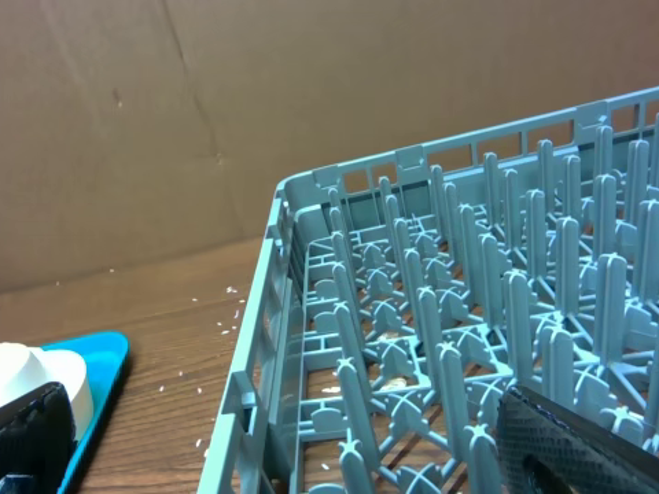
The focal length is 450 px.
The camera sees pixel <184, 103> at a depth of 55 cm.
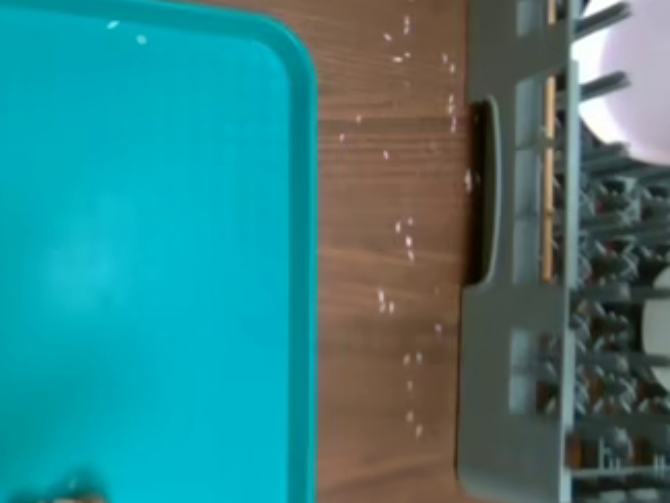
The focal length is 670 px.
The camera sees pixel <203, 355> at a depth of 47 cm.
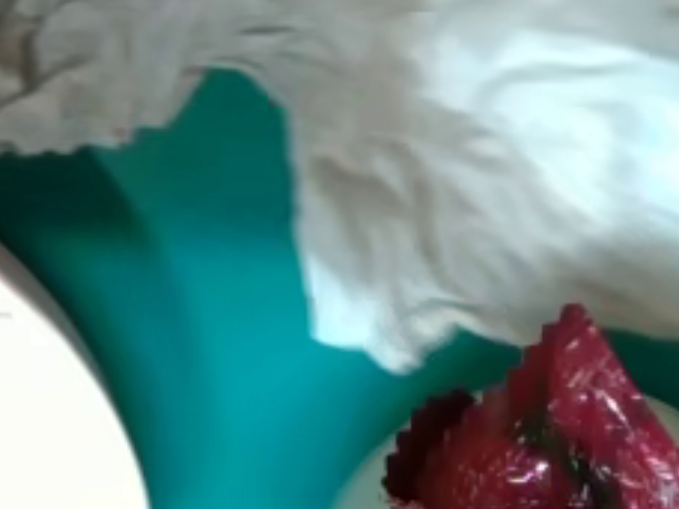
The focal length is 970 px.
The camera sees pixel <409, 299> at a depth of 18 cm.
